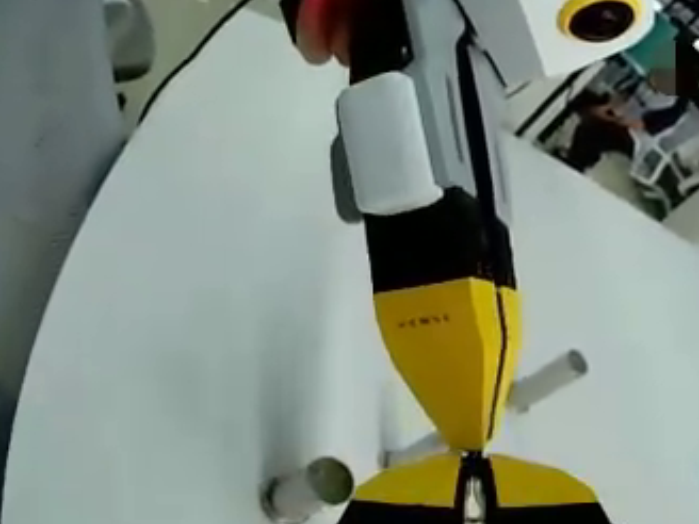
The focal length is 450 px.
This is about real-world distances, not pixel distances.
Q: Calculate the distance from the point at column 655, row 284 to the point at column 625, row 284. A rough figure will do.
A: about 10 centimetres
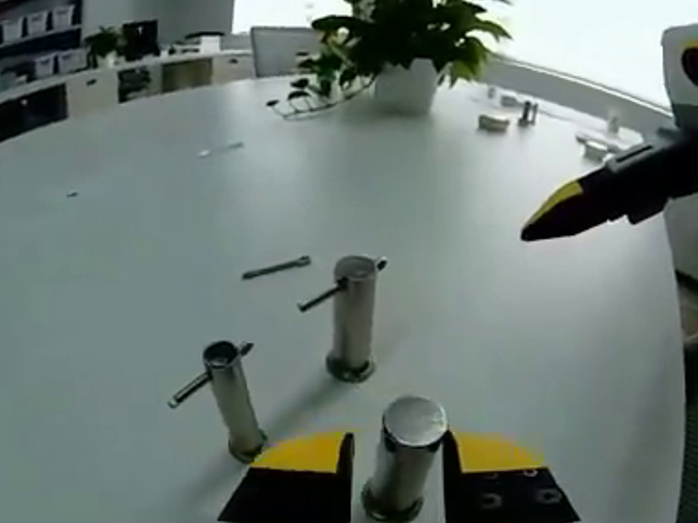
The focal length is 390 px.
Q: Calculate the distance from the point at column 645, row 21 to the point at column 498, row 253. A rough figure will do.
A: about 227 centimetres
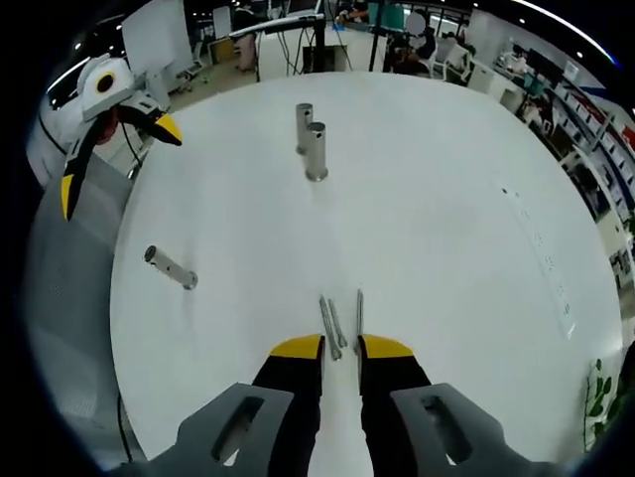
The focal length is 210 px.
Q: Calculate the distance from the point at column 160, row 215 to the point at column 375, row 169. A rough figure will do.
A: about 28 centimetres
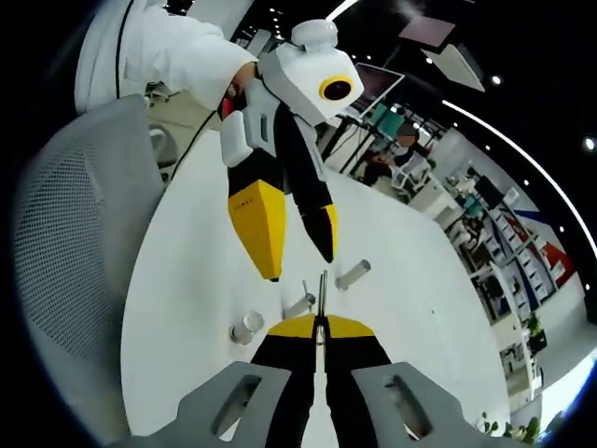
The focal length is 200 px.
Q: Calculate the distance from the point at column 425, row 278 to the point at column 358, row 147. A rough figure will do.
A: about 162 centimetres
